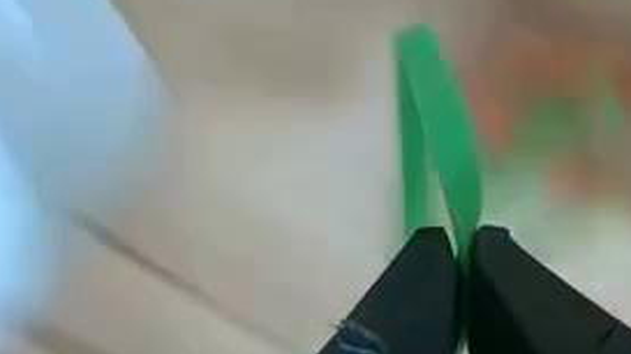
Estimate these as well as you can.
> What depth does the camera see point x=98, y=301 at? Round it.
0.23 m.
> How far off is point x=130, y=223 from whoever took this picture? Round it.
0.22 m.
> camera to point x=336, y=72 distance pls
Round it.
0.20 m.
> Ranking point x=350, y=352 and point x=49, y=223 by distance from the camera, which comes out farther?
Point x=49, y=223.
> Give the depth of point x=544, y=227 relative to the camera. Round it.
0.20 m.
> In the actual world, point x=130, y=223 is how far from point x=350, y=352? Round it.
0.16 m.
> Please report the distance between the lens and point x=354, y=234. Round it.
0.21 m.
